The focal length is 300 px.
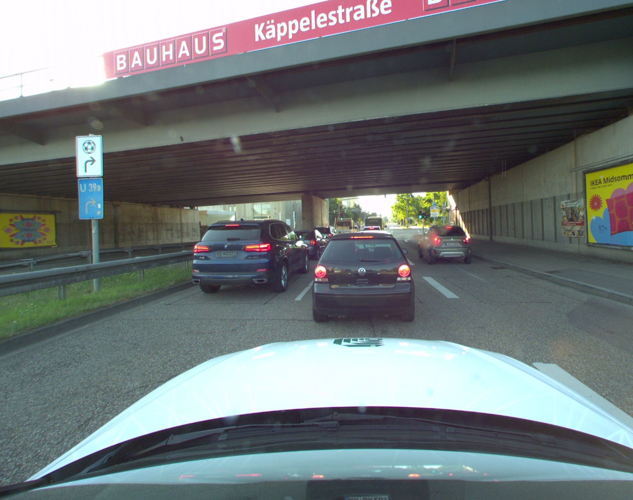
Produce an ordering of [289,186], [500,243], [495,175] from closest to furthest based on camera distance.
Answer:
1. [500,243]
2. [495,175]
3. [289,186]

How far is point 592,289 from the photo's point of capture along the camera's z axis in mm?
6090

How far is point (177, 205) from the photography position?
4238 cm

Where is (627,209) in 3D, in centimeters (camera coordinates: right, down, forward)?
(951, -118, 798)

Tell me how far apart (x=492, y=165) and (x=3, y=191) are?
34844 millimetres

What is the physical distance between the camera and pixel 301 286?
7.96 meters

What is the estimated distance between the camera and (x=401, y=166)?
17.7 metres

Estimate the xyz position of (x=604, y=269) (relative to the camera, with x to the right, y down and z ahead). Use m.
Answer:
(7.92, 0.57, 7.39)

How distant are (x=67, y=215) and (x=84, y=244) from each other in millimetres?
2912

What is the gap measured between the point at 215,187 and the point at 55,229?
13.6m

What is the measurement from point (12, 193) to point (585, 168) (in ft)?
117

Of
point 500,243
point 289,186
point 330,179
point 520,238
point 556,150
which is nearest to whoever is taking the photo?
point 556,150

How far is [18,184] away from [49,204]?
5.05 meters

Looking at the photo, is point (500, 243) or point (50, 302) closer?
point (50, 302)

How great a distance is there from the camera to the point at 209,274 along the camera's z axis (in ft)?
22.1

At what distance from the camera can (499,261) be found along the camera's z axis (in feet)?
35.2

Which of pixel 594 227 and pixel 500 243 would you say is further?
pixel 500 243

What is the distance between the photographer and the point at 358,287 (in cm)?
439

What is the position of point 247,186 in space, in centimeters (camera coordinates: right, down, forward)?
(-547, -516, 2513)

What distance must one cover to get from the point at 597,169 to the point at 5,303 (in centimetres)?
1625

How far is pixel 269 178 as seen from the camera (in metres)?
21.6

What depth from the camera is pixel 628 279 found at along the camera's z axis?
19.9 feet

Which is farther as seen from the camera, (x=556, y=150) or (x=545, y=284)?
(x=556, y=150)
